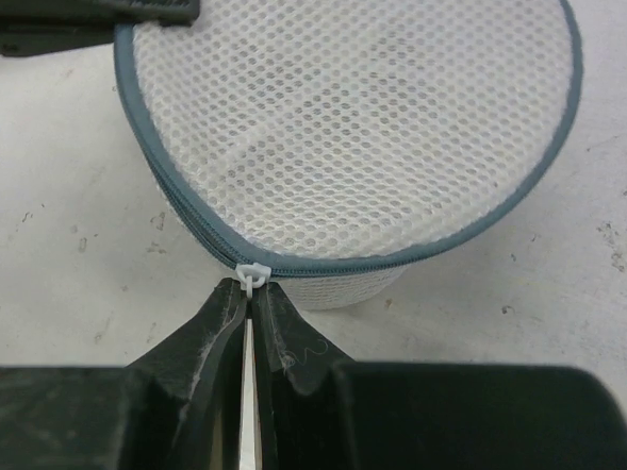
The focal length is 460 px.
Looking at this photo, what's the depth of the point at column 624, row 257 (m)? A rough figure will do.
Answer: 0.27
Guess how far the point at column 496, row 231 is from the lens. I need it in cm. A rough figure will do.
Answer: 28
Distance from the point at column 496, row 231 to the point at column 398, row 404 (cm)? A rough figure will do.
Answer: 27
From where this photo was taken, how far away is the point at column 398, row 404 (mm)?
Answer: 33
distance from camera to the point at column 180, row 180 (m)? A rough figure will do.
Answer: 0.14
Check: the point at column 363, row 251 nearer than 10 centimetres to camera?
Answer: No.
